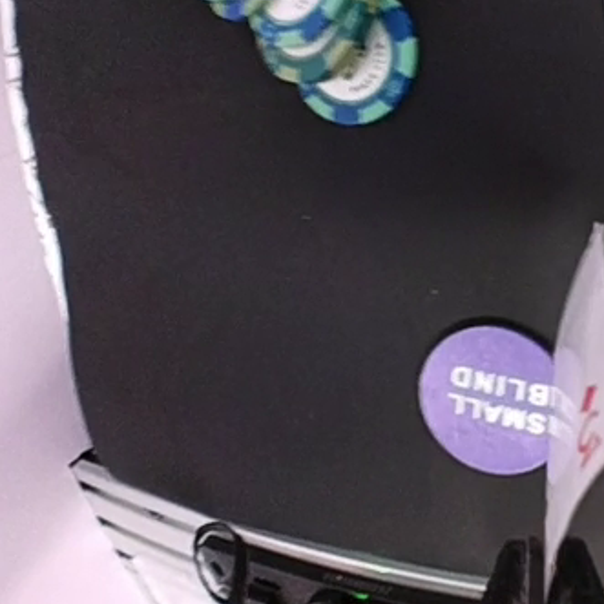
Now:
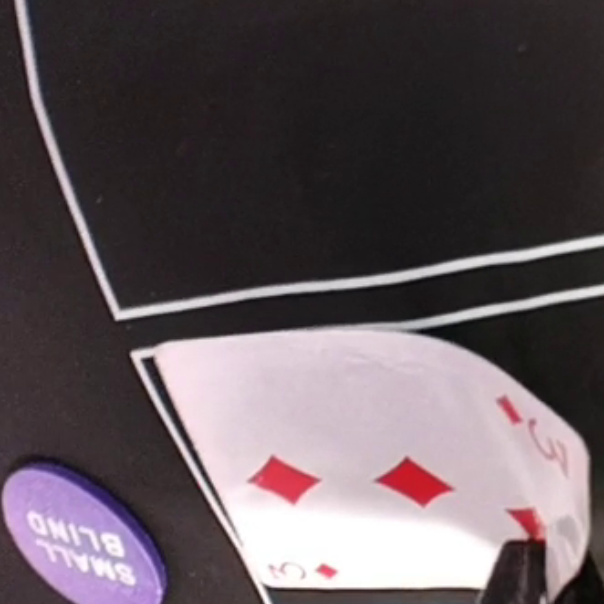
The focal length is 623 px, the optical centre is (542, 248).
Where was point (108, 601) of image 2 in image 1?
[499, 451]
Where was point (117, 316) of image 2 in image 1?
out of view
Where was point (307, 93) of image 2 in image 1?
out of view
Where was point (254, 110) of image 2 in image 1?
out of view
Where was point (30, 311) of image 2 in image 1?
[548, 197]
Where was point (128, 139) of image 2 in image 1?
out of view
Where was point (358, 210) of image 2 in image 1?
out of view
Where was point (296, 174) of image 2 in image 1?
out of view
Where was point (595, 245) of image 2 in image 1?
out of view
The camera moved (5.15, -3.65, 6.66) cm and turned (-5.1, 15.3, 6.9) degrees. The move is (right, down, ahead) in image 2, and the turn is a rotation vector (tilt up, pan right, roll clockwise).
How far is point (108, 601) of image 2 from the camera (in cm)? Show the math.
Same point in image 1: (499, 451)
Lens distortion: too large to triangulate
Depth ~ 10.8 cm
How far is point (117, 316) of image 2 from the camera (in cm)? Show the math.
Same point in image 1: out of view, so can't triangulate
Depth ~ 8.9 cm
